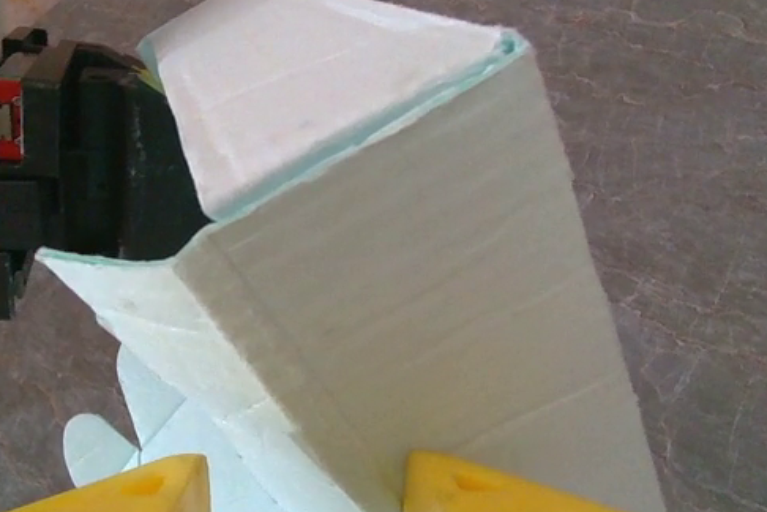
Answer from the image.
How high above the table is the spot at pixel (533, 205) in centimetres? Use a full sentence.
Relative to the table, the height of the spot at pixel (533, 205) is 24.9 centimeters.
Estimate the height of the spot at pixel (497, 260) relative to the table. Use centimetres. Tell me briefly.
The spot at pixel (497, 260) is 24.6 centimeters above the table.
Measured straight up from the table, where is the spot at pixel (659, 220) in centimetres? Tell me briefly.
The spot at pixel (659, 220) is 0.0 centimeters above the table.
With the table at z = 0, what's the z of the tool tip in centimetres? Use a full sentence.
To bring its tips level with the table, the hand must descend 22.5 centimeters.
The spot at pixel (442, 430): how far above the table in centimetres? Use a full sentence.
Measured up from the table, the spot at pixel (442, 430) is at 22.9 centimeters.
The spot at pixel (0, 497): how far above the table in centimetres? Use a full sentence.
Relative to the table, the height of the spot at pixel (0, 497) is 0.0 centimeters.
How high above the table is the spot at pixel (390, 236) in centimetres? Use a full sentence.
Relative to the table, the height of the spot at pixel (390, 236) is 25.6 centimeters.
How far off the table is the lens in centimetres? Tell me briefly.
The lens's height over the table is 31.8 centimeters.
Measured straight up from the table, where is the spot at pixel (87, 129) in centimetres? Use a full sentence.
Relative to the table, the height of the spot at pixel (87, 129) is 21.5 centimeters.
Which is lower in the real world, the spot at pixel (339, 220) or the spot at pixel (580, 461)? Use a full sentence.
Of the spot at pixel (339, 220) and the spot at pixel (580, 461), the spot at pixel (580, 461) is lower.
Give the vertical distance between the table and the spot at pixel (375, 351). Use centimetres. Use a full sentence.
Measured up from the table, the spot at pixel (375, 351) is at 24.6 centimeters.
